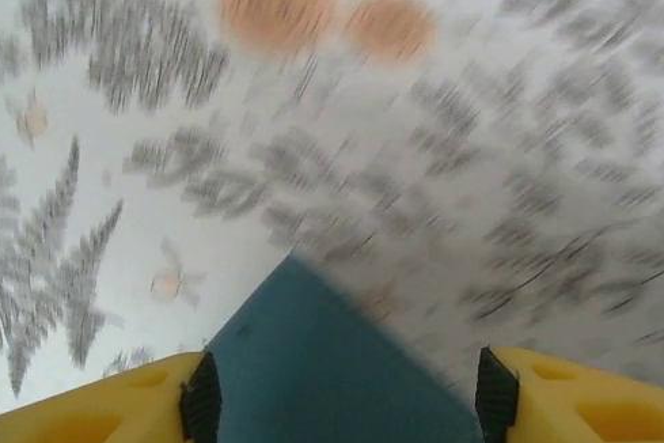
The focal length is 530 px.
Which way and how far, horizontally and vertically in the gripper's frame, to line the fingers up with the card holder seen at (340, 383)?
Left by 0.1 inches and down by 1.9 inches.
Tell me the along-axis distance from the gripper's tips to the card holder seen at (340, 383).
1.7 inches.
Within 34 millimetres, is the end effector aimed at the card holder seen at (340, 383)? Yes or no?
No.
